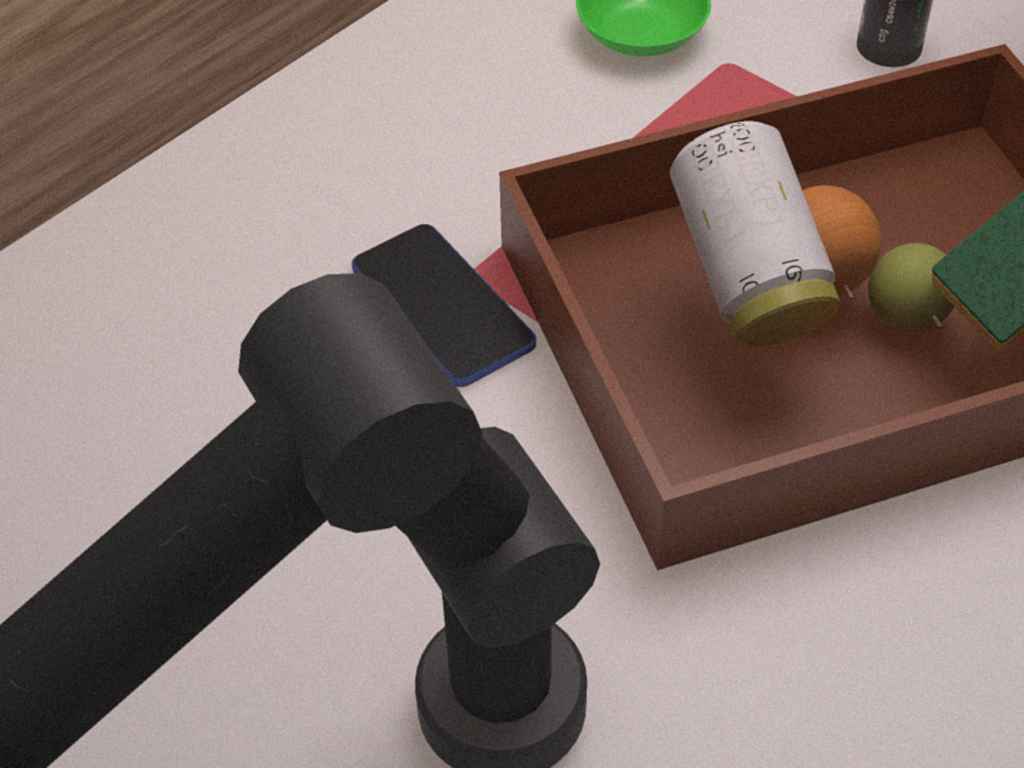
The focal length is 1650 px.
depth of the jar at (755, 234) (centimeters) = 104
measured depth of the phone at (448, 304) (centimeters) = 117
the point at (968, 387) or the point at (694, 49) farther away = point at (694, 49)
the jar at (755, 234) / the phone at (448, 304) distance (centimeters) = 24
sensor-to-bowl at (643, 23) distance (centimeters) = 137
